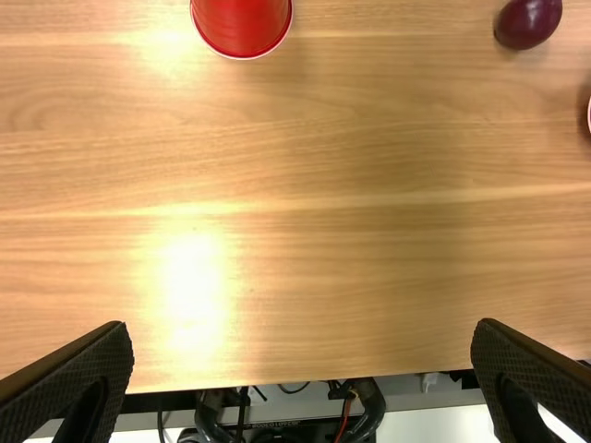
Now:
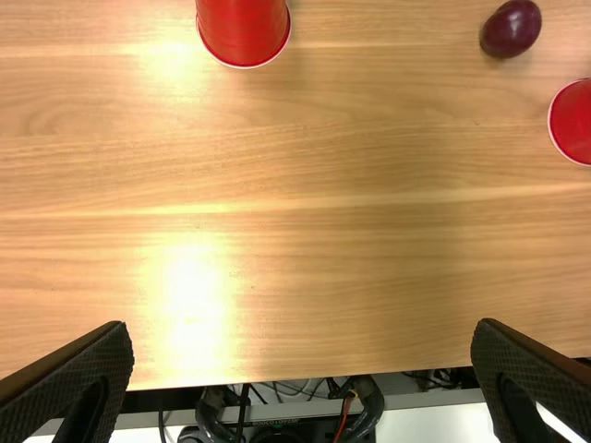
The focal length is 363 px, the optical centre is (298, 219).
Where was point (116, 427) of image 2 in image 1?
[116, 429]
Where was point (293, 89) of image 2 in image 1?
[294, 83]
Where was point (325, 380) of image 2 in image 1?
[325, 381]
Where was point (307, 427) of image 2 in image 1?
[307, 429]
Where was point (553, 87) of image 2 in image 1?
[571, 81]
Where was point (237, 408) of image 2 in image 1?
[237, 408]
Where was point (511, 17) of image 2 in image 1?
[529, 5]
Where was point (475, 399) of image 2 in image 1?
[475, 399]
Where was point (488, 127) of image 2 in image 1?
[499, 124]
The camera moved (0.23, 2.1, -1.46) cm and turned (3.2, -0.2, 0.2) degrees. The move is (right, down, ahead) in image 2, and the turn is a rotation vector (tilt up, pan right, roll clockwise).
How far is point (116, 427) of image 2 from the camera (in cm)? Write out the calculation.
Same point in image 1: (116, 429)
Lens distortion: small
With the camera's turn undone = (116, 429) rotated by (-3.2, 0.2, -0.2) degrees = (112, 457)
Disparity in y = 457 - 427 = 30 px
Pixels from centre = 457 - 219 = 238 px
Depth = (focal length × move down - pixels from centre × move ahead) / disparity = (363 × 2.1 - 238 × (-1.46)) / 30 = (762.3 - (-347.48)) / 30 = 1109.78 / 30 = 37.0 cm
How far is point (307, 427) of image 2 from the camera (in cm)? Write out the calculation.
Same point in image 1: (307, 429)
Lens distortion: small
With the camera's turn undone = (307, 429) rotated by (-3.2, 0.2, -0.2) degrees = (309, 457)
Disparity in y = 457 - 427 = 30 px
Pixels from centre = 457 - 219 = 238 px
Depth = (focal length × move down - pixels from centre × move ahead) / disparity = (363 × 2.1 - 238 × (-1.46)) / 30 = (762.3 - (-347.48)) / 30 = 1109.78 / 30 = 37.0 cm
